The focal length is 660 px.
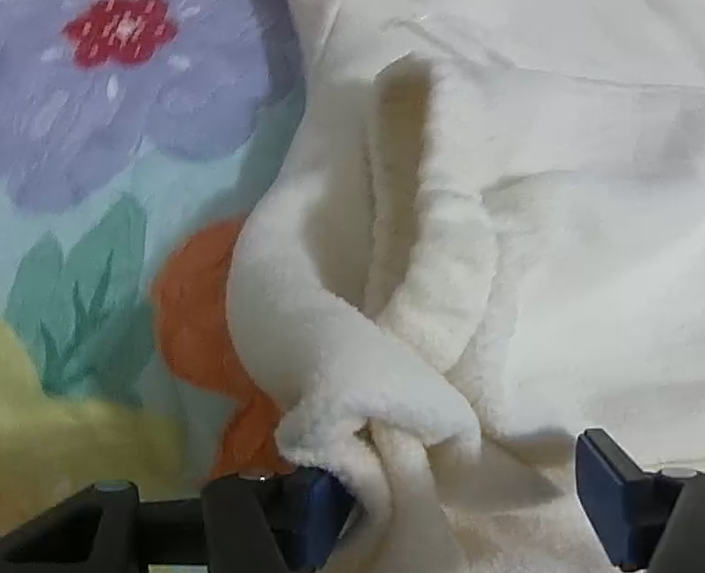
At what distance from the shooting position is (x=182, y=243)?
0.21 meters

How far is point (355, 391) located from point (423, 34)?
0.492 ft

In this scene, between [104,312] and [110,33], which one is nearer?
[104,312]

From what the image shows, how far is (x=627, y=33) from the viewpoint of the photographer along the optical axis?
0.982 ft

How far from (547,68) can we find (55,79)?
0.20 metres

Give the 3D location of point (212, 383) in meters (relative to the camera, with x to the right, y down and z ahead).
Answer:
(-0.043, 0.029, 0.194)

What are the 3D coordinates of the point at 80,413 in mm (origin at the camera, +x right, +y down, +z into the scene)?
(-81, 36, 180)

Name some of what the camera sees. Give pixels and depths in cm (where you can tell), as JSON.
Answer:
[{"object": "cream fleece garment", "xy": [631, 114]}, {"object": "floral bedspread", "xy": [11, 96], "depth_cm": 22.4}]

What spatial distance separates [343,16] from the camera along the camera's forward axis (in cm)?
23.5

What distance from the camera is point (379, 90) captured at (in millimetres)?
201

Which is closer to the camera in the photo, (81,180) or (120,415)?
(120,415)

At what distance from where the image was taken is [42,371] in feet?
0.60

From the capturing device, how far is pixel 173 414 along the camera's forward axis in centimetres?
18.8

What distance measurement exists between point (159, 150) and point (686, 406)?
0.20 m

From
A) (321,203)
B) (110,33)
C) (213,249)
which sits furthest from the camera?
(110,33)

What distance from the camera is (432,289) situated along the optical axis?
6.32 inches

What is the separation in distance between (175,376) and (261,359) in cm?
5.0

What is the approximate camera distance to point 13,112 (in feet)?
0.73
